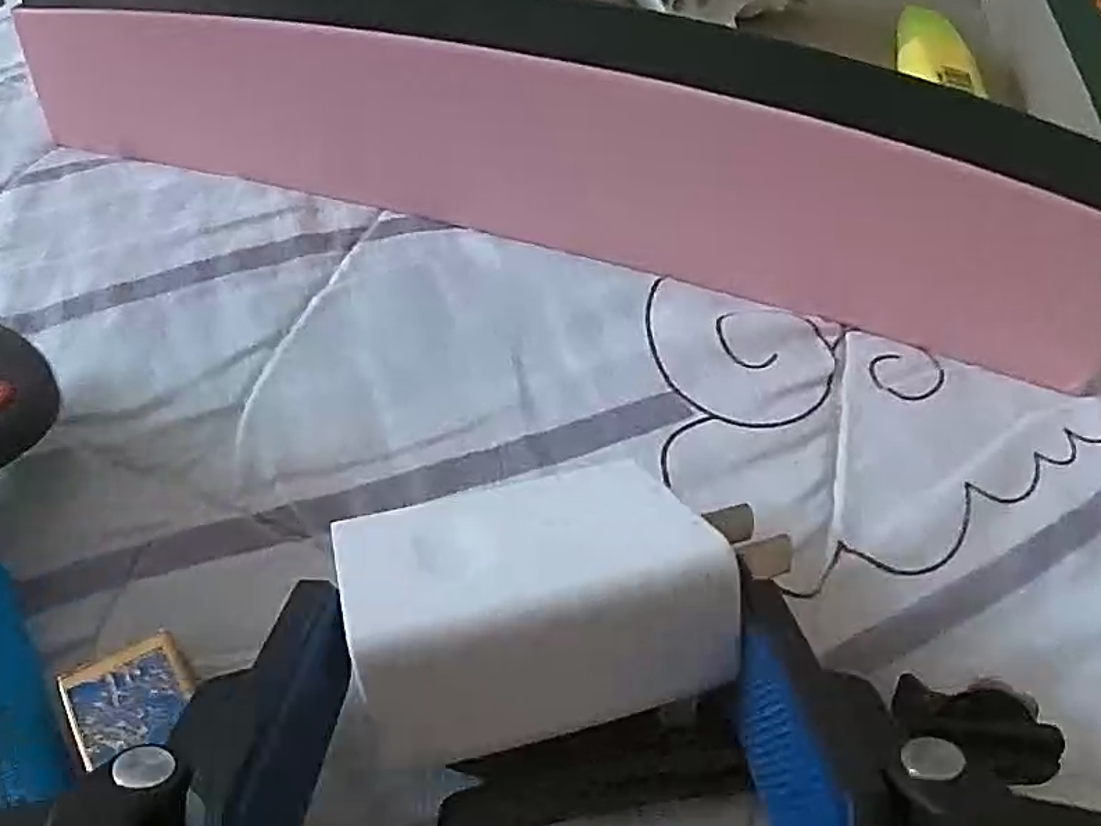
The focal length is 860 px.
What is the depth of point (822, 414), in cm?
15.7
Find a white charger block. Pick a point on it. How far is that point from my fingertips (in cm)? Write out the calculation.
Where the fingertips would meet: at (534, 624), depth ≈ 12.9 cm
White charger block: at (526, 611), depth ≈ 9.7 cm
Ahead = object depth - fingertip depth = 9.7 - 12.9 = -3.2 cm
Right of the fingertips ≈ -0.1 cm
Down from the fingertips ≈ -1.1 cm
Total distance = √(ahead² + right² + down²) = √((-3.2)² + (-0.1)² + (-1.1)²) = 3.4 cm
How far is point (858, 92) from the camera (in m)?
0.138
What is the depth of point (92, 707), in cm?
10.4
